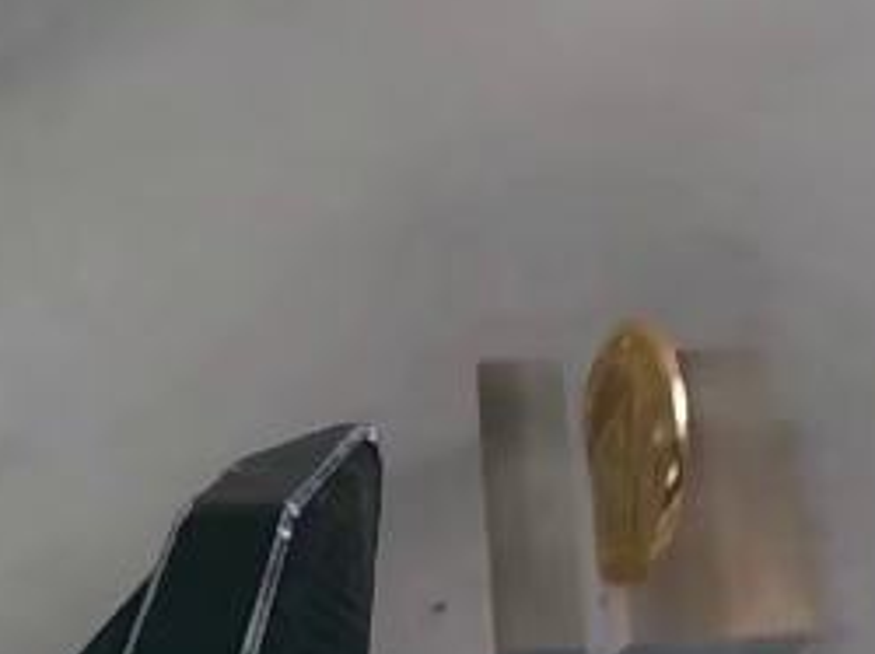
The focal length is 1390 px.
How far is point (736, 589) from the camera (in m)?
0.12
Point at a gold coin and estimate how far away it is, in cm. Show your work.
Location: (631, 396)
Edge pixels: (635, 323), (635, 582)
Size in pixels = 582 - 323 = 259 px
Real size ≈ 2.3 cm
Depth = focal length × real size / size in pixels = 1390 × 2.3 / 259 = 12.3 cm
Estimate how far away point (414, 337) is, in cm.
14.8
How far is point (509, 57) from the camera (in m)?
0.17
